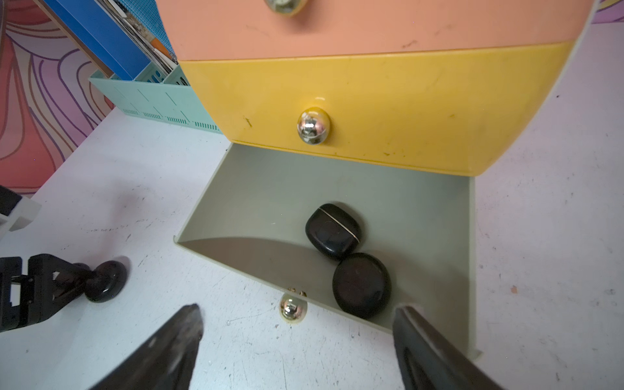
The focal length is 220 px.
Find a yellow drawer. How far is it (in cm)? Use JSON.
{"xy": [434, 111], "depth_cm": 12.1}
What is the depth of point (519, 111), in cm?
10.7
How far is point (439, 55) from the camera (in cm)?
10.0
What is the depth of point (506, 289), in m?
0.193
